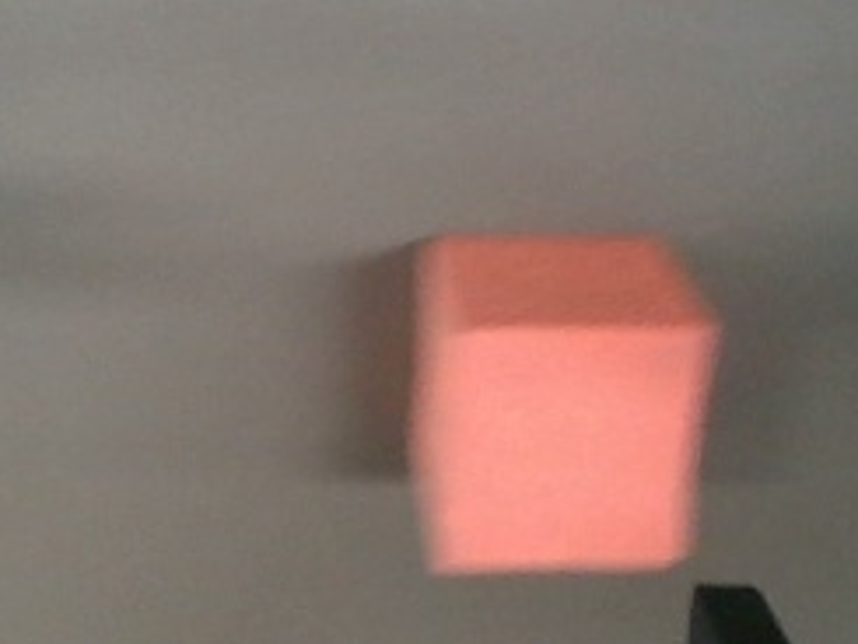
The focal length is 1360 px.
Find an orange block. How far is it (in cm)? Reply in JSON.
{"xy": [562, 400], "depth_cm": 31.2}
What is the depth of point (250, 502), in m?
0.376
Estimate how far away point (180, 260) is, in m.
0.355
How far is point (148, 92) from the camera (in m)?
0.342
